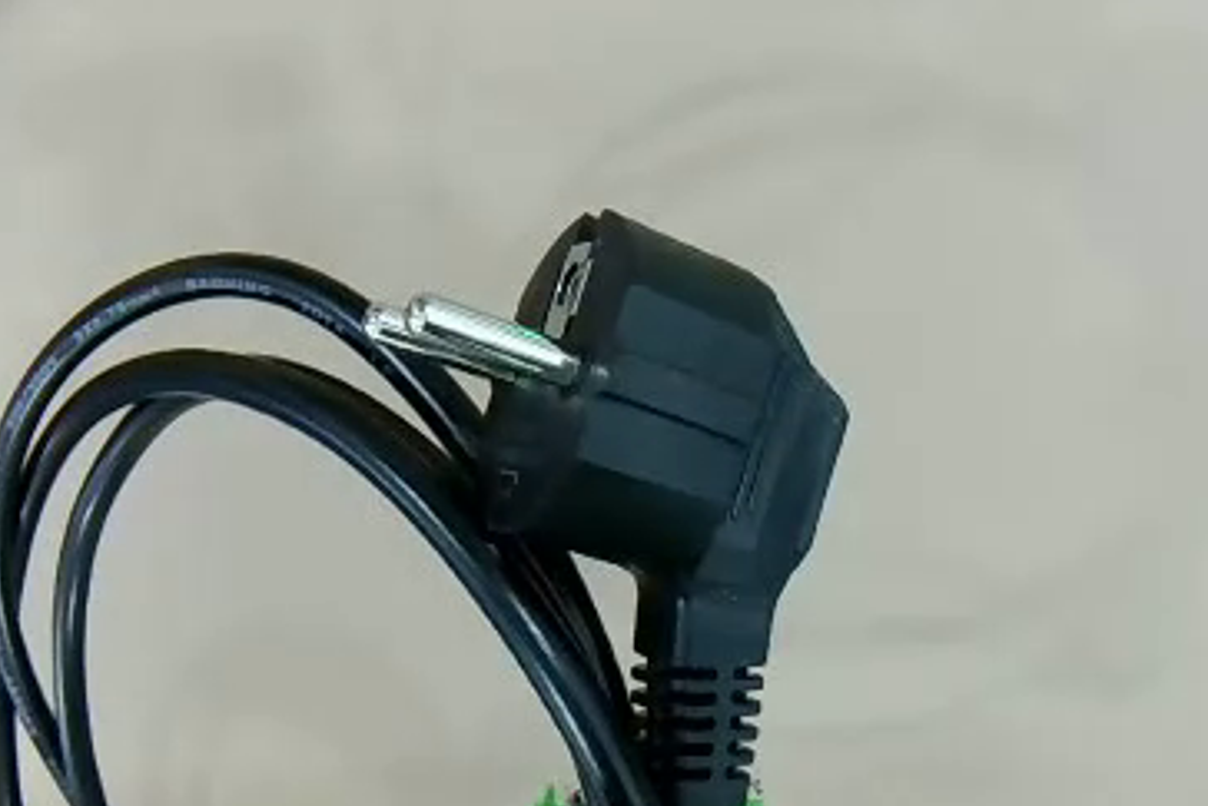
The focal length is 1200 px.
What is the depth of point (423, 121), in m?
0.272
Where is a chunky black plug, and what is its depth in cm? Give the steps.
Location: (668, 452)
Edge pixels: (592, 557), (838, 399)
Apparent span = sqrt((838 - 592)^2 + (557 - 399)^2) = 292 px
Actual span ≈ 3.2 cm
Depth = focal length * actual span / apparent span = 1200 * 3.2 / 292 = 13.2 cm
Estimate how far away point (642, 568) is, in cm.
13.1
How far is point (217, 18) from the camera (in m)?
0.265
